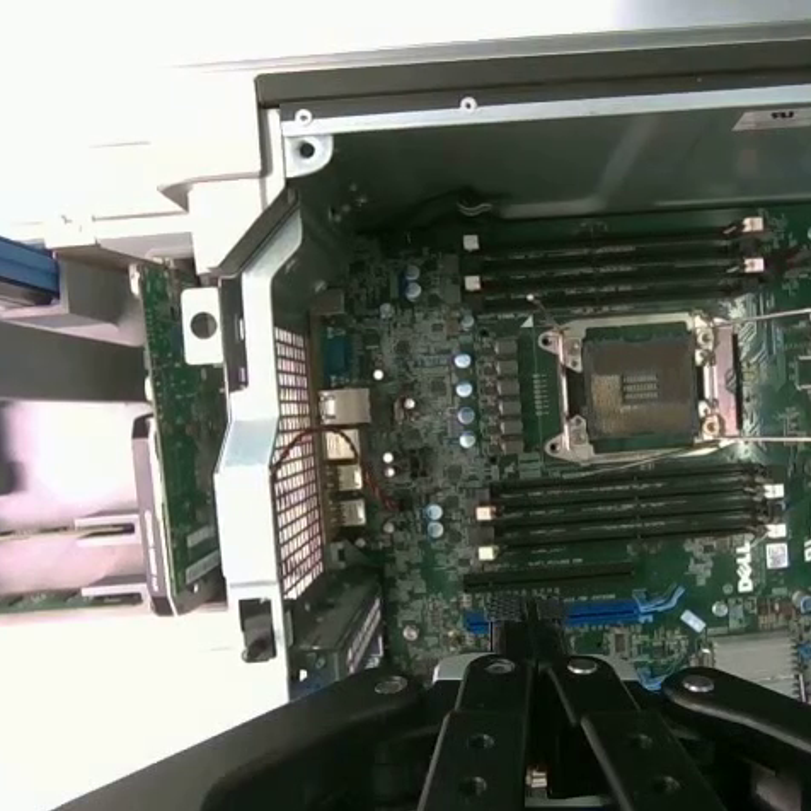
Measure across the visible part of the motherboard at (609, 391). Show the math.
True size: about 23.4 cm
Endpoints: (601, 216), (623, 659)
Size in the image = sqrt((623 - 601)^2 + (659 - 216)^2) = 444 px
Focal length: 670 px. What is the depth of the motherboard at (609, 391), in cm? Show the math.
Distance = focal length * true size / size in the image = 670 * 23.4 / 444 = 35.3 cm
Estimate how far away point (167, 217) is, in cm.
25.0
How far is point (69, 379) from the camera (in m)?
0.289
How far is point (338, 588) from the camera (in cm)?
31.7
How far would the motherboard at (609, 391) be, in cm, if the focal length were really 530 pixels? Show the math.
Distance = focal length * true size / size in the image = 530 * 23.4 / 444 = 27.9 cm
